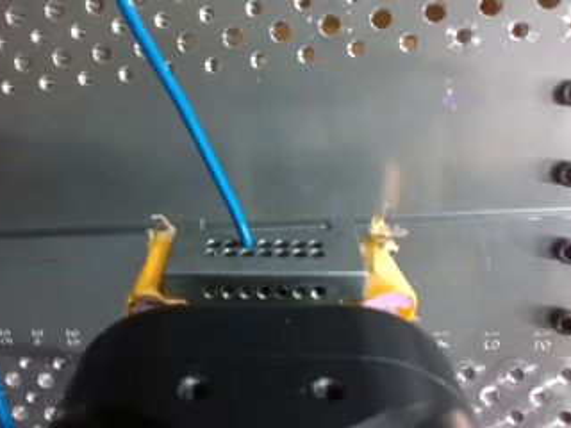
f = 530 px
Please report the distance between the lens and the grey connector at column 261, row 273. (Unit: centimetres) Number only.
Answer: 10.8
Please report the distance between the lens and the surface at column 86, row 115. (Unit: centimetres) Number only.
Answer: 24.2
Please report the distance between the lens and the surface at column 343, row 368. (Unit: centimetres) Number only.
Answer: 7.5
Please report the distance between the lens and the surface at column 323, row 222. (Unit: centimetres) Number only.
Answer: 23.3
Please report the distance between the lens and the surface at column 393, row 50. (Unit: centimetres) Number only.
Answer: 21.4
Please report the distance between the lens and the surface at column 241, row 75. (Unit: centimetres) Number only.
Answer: 22.6
